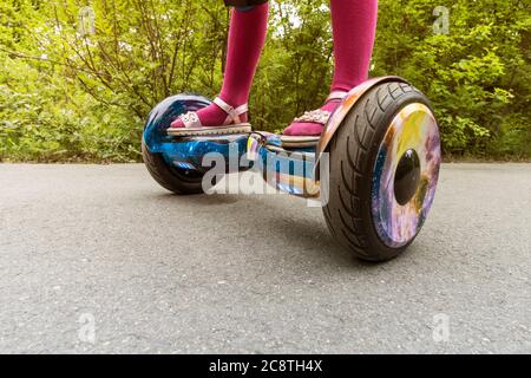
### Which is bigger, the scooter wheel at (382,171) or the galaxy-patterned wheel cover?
The scooter wheel

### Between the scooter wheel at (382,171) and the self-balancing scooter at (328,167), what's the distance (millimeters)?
Approximately 79 millimetres

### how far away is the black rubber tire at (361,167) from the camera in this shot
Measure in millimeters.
Approximately 829 millimetres

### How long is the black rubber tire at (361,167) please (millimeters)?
Approximately 239 millimetres

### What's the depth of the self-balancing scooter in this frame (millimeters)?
Approximately 873 millimetres

